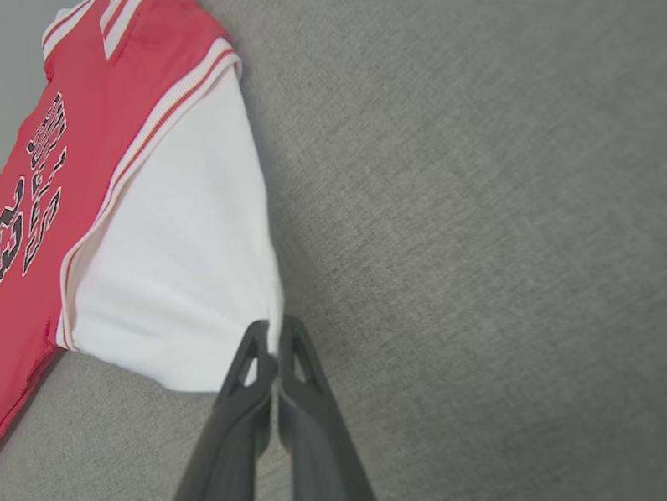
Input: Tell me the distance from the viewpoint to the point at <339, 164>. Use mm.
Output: 129 millimeters
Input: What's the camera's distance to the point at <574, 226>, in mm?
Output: 92 millimeters
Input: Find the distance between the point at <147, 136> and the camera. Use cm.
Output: 16.8 centimeters
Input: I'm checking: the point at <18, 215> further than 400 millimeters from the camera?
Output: no
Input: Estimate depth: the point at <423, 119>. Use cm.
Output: 11.7 centimeters
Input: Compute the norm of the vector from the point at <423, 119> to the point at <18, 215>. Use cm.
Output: 28.2 centimeters
